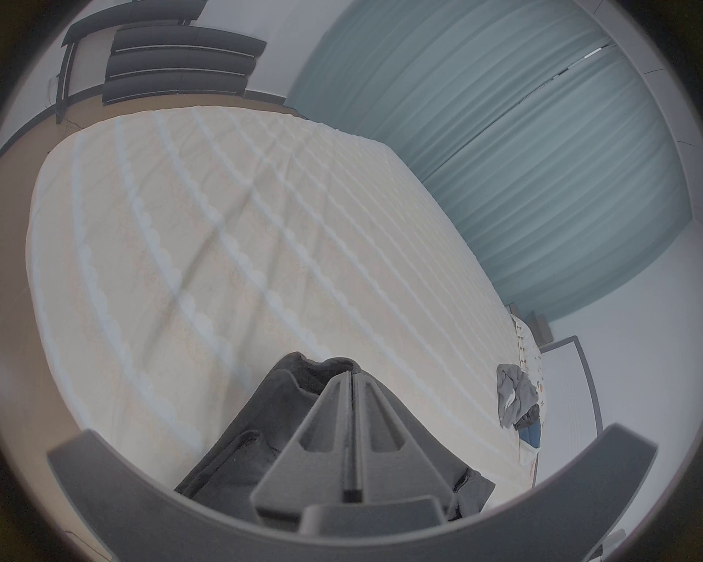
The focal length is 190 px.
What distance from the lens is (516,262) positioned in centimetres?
119.9

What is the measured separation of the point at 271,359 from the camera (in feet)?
0.58

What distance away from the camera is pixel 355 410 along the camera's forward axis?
0.07 meters

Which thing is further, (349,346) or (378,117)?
(378,117)

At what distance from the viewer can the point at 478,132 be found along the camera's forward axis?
92.6 cm

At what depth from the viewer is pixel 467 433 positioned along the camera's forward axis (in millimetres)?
300

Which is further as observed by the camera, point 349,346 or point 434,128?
point 434,128

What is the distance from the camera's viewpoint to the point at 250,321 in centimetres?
17.9

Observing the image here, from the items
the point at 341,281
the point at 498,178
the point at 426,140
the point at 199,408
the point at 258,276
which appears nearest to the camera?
the point at 199,408

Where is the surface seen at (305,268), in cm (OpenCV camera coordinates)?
(-6.0, -1.7, 25.2)

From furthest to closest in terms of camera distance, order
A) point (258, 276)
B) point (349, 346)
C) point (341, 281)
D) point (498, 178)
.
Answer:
1. point (498, 178)
2. point (341, 281)
3. point (349, 346)
4. point (258, 276)

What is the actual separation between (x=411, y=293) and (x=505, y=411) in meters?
0.54

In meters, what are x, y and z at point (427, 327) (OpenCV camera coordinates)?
(0.158, 0.096, 0.369)

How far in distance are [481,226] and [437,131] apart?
778mm

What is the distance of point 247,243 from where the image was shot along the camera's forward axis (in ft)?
0.70

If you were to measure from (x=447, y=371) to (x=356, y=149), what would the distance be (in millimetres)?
768

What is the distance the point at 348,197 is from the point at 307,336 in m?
0.33

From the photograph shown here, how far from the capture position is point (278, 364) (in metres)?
0.17

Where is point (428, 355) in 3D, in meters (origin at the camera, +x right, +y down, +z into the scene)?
(0.147, 0.141, 0.332)

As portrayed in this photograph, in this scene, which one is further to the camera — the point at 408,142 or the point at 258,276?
the point at 408,142

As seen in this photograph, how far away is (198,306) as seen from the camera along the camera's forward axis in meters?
0.15

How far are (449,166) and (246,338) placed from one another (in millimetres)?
1557

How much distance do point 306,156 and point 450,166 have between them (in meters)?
1.24
